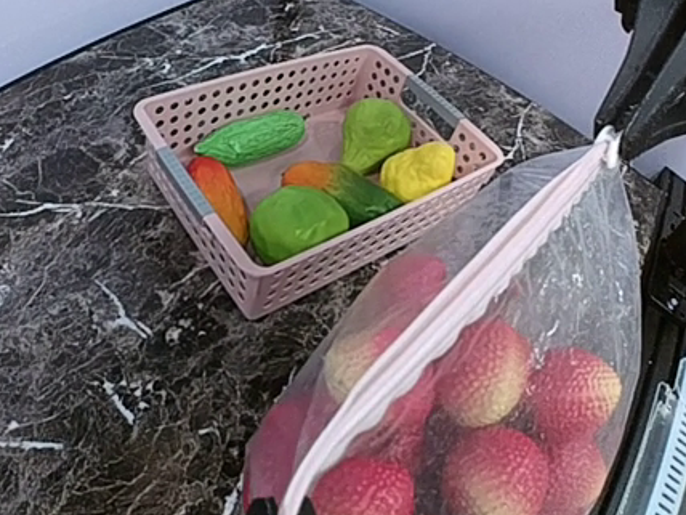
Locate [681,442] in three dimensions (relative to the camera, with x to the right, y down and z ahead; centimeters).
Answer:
(34.2, 18.4, 46.0)

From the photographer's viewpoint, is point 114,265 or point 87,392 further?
point 114,265

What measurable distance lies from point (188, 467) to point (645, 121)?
0.342m

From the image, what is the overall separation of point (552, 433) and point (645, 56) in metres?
0.148

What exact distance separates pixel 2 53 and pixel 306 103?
1.210ft

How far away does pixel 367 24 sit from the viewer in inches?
31.05

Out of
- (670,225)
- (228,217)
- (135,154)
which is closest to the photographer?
(228,217)

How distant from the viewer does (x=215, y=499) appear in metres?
0.346

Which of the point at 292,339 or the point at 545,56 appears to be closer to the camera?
the point at 292,339

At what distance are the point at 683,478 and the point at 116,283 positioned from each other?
554 mm

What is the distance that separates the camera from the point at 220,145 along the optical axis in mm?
497

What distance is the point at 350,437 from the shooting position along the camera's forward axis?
0.092m

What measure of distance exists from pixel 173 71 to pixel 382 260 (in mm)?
341

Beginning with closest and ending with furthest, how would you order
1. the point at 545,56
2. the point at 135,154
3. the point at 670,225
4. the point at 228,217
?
the point at 228,217 < the point at 135,154 < the point at 670,225 < the point at 545,56

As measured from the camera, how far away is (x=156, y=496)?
336mm

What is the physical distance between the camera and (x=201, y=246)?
1.480 feet

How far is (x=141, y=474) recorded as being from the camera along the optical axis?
1.123 feet

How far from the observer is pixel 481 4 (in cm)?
78.1

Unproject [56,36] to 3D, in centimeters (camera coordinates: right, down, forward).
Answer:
(-35.2, -27.6, 58.0)

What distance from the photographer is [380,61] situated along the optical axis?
58.4cm

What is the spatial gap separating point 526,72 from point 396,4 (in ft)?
0.817

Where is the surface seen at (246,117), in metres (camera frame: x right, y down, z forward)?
(-0.097, -0.142, 0.540)

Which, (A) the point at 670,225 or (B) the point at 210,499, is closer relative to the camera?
(B) the point at 210,499
